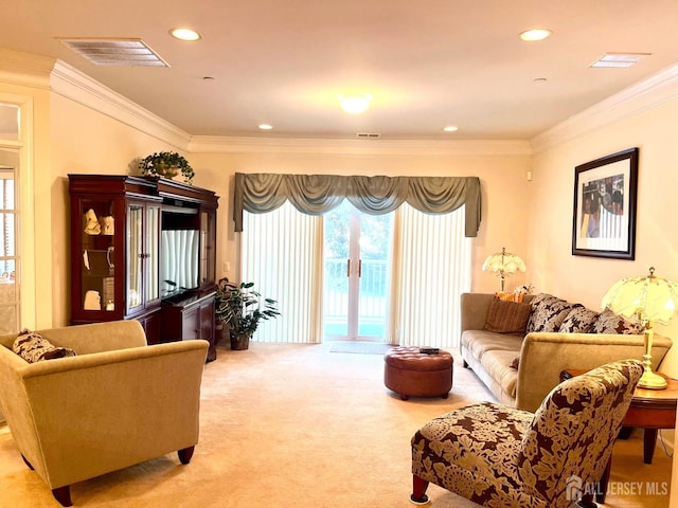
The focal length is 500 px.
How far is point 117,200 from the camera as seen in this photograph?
388 cm

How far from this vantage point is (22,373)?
237 centimetres

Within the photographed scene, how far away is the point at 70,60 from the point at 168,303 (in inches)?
88.9

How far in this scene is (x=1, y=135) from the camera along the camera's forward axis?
355cm

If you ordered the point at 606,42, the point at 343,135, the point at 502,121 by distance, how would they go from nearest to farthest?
the point at 606,42 → the point at 502,121 → the point at 343,135

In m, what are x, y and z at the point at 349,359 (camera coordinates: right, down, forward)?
(0.12, 1.21, 5.72)

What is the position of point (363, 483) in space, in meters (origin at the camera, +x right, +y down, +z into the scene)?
(0.15, 1.35, 2.92)

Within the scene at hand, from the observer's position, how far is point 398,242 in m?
6.39

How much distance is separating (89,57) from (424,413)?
362 centimetres

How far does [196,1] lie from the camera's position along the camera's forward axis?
2.49 metres

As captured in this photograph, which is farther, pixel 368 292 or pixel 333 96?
pixel 368 292

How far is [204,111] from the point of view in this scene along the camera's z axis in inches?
193

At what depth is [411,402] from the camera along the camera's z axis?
4301mm

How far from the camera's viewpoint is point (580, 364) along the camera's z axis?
129 inches

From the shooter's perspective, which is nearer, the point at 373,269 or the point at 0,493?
the point at 0,493

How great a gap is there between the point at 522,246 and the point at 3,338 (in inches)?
216

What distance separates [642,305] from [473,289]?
355 cm

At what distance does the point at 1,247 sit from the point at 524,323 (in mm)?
4625

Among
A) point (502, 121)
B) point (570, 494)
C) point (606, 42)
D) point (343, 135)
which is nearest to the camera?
point (570, 494)

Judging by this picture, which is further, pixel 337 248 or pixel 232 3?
pixel 337 248

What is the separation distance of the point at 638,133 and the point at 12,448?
5048 millimetres

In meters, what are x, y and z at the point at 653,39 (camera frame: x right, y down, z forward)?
(1.81, -1.23, 2.86)

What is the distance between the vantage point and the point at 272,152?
637 centimetres
